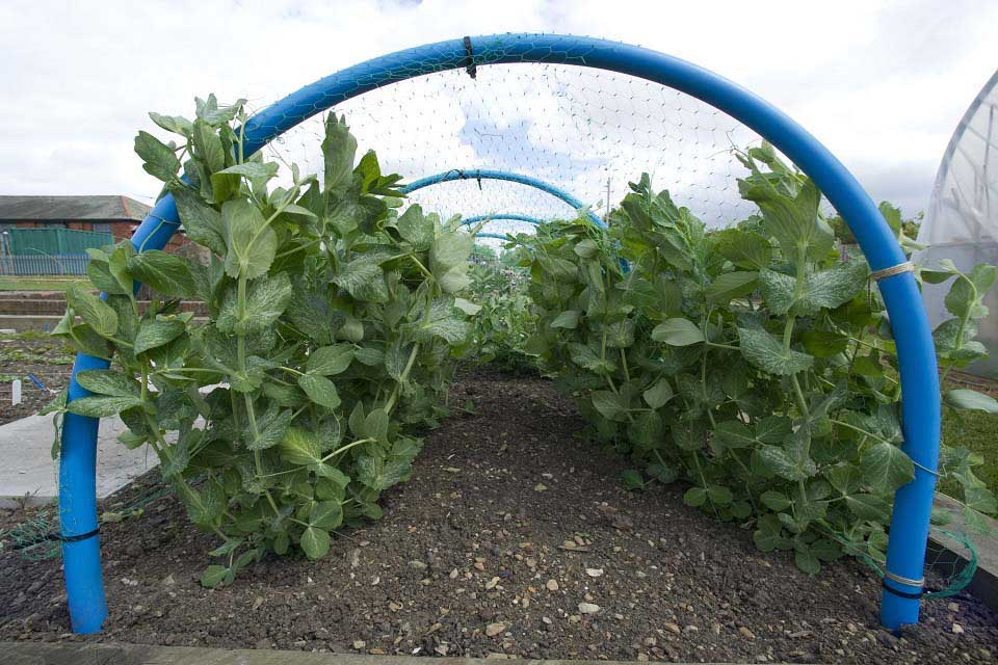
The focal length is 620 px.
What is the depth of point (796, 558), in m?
0.834
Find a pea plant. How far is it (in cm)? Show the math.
Pixel: (276, 337)
Endpoints: (242, 108), (259, 557)
Size in pixels = √((259 - 242)² + (557 - 108)²) = 449 px
True size ≈ 54.0 cm
Distance = focal length · true size / size in pixels = 620 · 54.0 / 449 = 74.6 cm
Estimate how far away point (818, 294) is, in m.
0.711
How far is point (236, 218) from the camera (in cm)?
64.0
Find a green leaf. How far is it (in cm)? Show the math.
Pixel: (338, 155)
Endpoints: (335, 113), (338, 195)
Size in pixels = √((338 - 335)² + (195 - 113)²) = 82 px
True size ≈ 9.3 cm
Distance = focal length · true size / size in pixels = 620 · 9.3 / 82 = 70.3 cm
